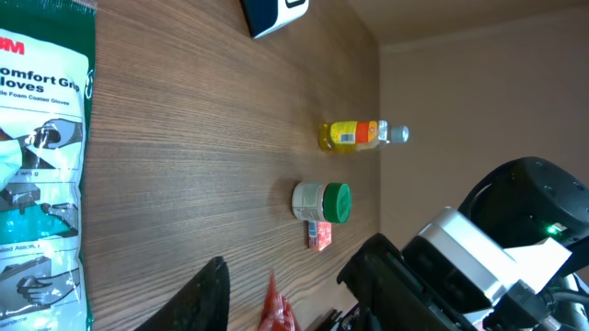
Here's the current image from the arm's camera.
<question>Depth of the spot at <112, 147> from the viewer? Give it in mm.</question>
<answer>249</answer>
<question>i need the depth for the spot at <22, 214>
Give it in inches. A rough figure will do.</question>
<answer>7</answer>
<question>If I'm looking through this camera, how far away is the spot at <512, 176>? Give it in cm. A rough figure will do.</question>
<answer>19</answer>
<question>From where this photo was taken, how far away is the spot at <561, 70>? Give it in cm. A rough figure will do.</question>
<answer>78</answer>
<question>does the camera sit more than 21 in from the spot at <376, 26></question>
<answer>yep</answer>
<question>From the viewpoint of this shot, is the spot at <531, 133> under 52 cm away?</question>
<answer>nope</answer>
